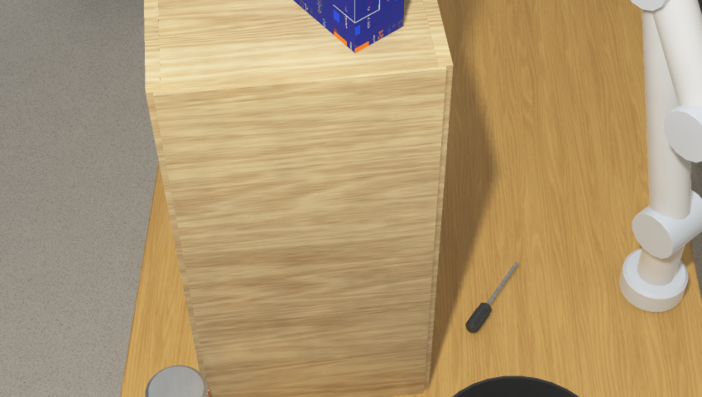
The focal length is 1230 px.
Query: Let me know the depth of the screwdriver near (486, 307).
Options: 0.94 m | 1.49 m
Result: 1.49 m
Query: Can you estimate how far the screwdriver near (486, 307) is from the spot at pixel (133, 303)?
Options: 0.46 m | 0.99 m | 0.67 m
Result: 0.99 m
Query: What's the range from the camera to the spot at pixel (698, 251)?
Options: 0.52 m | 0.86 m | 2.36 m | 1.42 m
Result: 2.36 m
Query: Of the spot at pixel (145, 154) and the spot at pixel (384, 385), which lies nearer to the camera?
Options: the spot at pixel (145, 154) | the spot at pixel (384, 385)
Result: the spot at pixel (384, 385)
